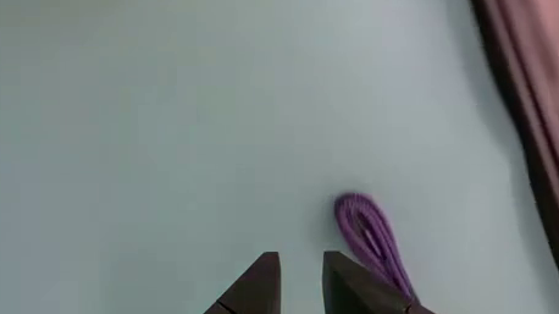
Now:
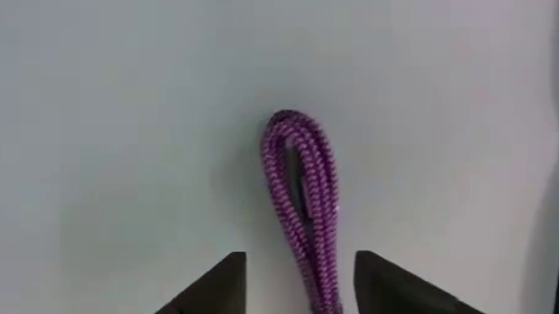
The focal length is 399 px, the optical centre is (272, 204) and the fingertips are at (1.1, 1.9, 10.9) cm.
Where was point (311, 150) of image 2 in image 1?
[373, 215]
